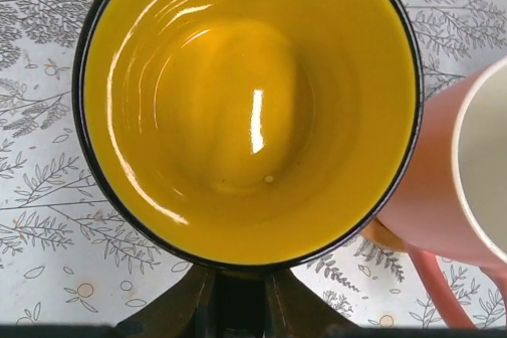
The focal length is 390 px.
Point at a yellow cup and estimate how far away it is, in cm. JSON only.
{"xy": [249, 87], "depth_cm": 12.0}
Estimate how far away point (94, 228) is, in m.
0.219
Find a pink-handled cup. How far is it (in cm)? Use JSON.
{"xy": [481, 197], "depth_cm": 20.6}
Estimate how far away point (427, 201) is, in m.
0.148
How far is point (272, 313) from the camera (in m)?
0.084
